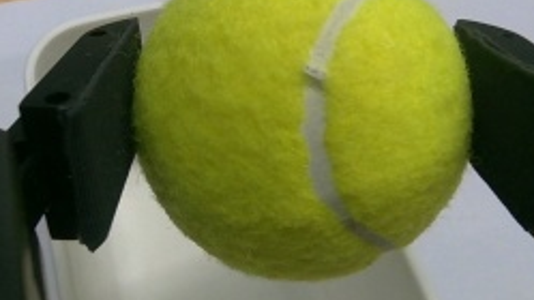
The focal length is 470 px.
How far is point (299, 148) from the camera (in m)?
0.078
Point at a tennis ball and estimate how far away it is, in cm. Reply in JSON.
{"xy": [301, 99], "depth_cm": 7.7}
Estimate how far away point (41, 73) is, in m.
0.156
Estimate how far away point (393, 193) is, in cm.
8.1
